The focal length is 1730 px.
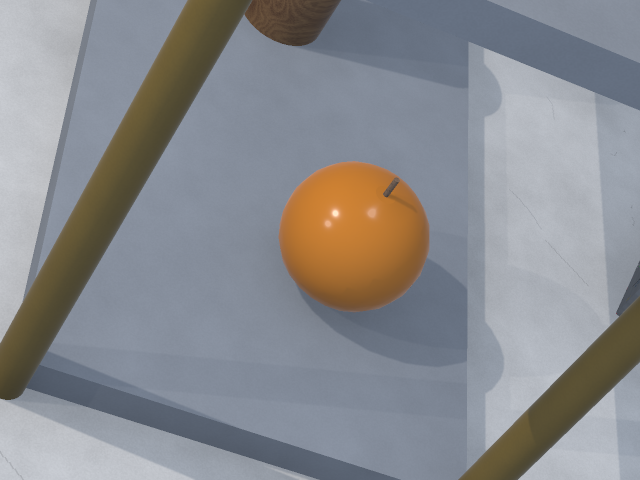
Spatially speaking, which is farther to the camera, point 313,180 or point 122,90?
point 122,90

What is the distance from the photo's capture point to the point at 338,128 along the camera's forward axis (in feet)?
2.643

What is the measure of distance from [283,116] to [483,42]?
28.3 centimetres

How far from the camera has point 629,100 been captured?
53.3 centimetres

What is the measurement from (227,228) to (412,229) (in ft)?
0.274

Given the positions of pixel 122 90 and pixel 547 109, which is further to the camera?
pixel 547 109

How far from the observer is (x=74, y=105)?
0.741 m

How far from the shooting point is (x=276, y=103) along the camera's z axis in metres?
0.797

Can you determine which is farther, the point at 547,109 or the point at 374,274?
the point at 547,109

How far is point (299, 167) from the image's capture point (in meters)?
0.778

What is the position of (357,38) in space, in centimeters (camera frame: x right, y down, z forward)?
(1.8, -9.9, 85.1)

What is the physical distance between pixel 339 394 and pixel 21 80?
0.200 m

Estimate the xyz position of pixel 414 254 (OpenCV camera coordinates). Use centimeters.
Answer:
(3.9, 0.6, 70.6)

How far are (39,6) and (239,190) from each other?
13.2cm

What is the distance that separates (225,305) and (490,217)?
0.182 meters

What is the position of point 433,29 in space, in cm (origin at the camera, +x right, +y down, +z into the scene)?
(5.8, -10.7, 88.2)

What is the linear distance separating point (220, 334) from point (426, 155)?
17.1 centimetres

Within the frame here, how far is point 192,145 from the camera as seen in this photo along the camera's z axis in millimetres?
757

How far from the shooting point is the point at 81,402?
669mm

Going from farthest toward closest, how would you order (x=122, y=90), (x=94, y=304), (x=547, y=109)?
(x=547, y=109), (x=122, y=90), (x=94, y=304)

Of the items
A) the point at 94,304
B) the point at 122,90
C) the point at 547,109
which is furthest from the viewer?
the point at 547,109

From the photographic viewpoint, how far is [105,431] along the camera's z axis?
2.192 ft

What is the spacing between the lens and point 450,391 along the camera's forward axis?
0.737 m
